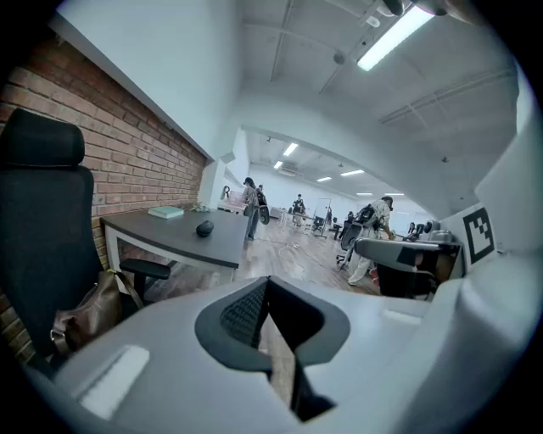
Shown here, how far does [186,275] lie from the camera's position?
4.348 feet

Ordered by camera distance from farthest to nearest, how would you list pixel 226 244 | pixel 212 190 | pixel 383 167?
pixel 383 167 → pixel 212 190 → pixel 226 244

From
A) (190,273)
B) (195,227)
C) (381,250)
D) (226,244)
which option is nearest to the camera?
(381,250)

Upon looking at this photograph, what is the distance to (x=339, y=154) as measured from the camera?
208.1cm

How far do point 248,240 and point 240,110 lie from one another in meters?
2.70

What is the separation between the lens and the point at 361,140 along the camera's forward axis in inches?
82.31

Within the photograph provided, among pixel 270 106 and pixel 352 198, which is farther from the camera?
pixel 352 198

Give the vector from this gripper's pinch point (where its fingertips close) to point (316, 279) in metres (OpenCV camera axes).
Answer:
(0.783, 1.044, 1.843)

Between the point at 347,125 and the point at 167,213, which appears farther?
the point at 347,125

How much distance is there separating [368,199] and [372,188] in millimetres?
546

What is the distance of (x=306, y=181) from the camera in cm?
530.9

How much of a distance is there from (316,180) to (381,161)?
312.5cm

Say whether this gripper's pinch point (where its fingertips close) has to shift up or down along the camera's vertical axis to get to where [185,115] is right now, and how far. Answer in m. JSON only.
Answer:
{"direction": "up", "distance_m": 0.828}

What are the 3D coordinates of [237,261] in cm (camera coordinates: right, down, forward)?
(-12.8, 18.9, 48.8)

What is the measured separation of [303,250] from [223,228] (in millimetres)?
2793

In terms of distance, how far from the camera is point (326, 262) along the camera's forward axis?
2.76 metres

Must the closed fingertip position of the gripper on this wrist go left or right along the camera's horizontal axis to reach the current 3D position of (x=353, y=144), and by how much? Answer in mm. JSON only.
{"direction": "right", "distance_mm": 1664}

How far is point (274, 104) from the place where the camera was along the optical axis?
5.935 feet

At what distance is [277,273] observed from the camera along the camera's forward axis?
1912mm

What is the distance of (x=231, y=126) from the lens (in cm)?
170.2

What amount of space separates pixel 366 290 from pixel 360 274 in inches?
13.60

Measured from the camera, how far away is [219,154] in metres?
1.72

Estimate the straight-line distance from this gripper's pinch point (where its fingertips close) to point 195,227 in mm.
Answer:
775

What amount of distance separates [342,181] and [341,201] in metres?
0.88

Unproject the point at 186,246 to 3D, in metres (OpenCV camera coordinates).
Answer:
(-0.352, 0.136, 0.482)

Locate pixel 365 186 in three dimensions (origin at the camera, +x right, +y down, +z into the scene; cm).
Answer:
(434.9, -125.0, 493.4)

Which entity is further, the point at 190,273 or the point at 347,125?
the point at 347,125
